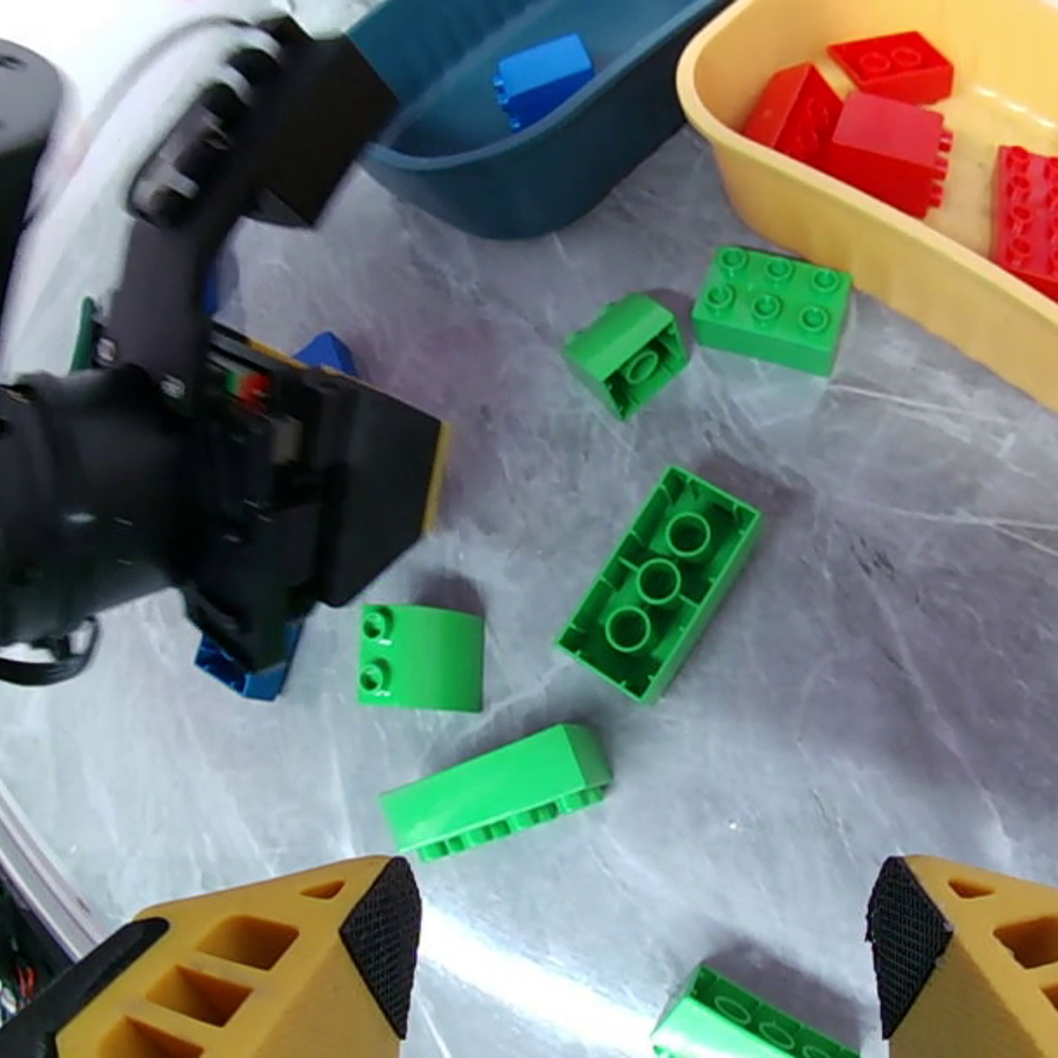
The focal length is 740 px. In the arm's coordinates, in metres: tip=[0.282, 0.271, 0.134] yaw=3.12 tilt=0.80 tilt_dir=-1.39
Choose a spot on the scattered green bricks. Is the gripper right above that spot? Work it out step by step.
Scattered green bricks: pixel (662, 580)
Going straight down, the gripper lands at: (730, 820)
Error right in the picture: about -0.018 m
Error up in the picture: about 0.072 m
Picture right, in the arm's axes = (cos(yaw), sin(yaw)) = (cos(3.12), sin(3.12)) = (-1.000, 0.022)
Picture up, in the arm's axes = (-sin(yaw), cos(yaw)) = (-0.022, -1.000)
Move = error right * picture right + error up * picture up = -0.018 * (-1.000, 0.022) + 0.072 * (-0.022, -1.000) = (0.016, -0.072) m
Target = tip + move = (0.282, 0.271) + (0.016, -0.072) = (0.298, 0.199) m
Distance to move = sqrt(0.016^2 + (-0.072)^2) = 0.074 m
Lined up (within 0.02 m)? 0.074 >= 0.02, so no
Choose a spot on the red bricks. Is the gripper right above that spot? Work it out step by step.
Red bricks: pixel (888, 150)
Going straight down, the gripper lands at: (730, 820)
Error right in the picture: about 0.069 m
Error up in the picture: about 0.215 m
Picture right, in the arm's axes = (cos(yaw), sin(yaw)) = (cos(3.12), sin(3.12)) = (-1.000, 0.022)
Picture up, in the arm's axes = (-sin(yaw), cos(yaw)) = (-0.022, -1.000)
Move = error right * picture right + error up * picture up = 0.069 * (-1.000, 0.022) + 0.215 * (-0.022, -1.000) = (-0.074, -0.213) m
Target = tip + move = (0.282, 0.271) + (-0.074, -0.213) = (0.208, 0.058) m
Distance to move = sqrt((-0.074)^2 + (-0.213)^2) = 0.225 m
Lined up (within 0.02 m)? 0.225 >= 0.02, so no
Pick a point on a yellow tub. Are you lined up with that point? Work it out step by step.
Yellow tub: pixel (968, 331)
Going straight down, the gripper lands at: (730, 820)
Error right in the picture: about 0.084 m
Error up in the picture: about 0.143 m
Picture right, in the arm's axes = (cos(yaw), sin(yaw)) = (cos(3.12), sin(3.12)) = (-1.000, 0.022)
Picture up, in the arm's axes = (-sin(yaw), cos(yaw)) = (-0.022, -1.000)
Move = error right * picture right + error up * picture up = 0.084 * (-1.000, 0.022) + 0.143 * (-0.022, -1.000) = (-0.087, -0.141) m
Target = tip + move = (0.282, 0.271) + (-0.087, -0.141) = (0.195, 0.130) m
Distance to move = sqrt((-0.087)^2 + (-0.141)^2) = 0.166 m
Lined up (within 0.02 m)? 0.166 >= 0.02, so no
